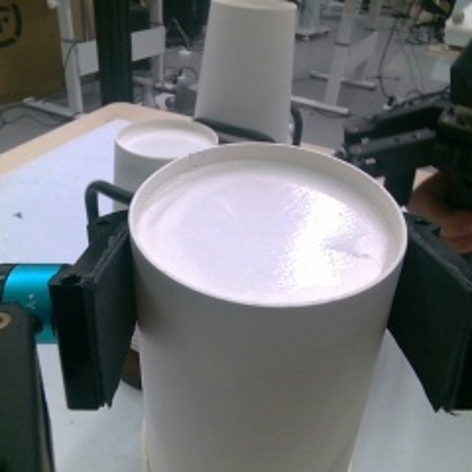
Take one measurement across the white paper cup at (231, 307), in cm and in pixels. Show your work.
Actual size ≈ 4.9 cm
Endpoints: (138, 307), (388, 307)
Size in pixels = 388 - 138 = 250 px
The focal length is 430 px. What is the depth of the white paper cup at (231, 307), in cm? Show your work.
Distance from the camera = focal length · actual size / size in pixels = 430 · 4.9 / 250 = 8.4 cm
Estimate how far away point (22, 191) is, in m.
0.44
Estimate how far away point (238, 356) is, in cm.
7.7
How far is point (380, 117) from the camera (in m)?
0.25
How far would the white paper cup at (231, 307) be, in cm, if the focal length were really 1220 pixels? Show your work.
Distance from the camera = focal length · actual size / size in pixels = 1220 · 4.9 / 250 = 23.9 cm
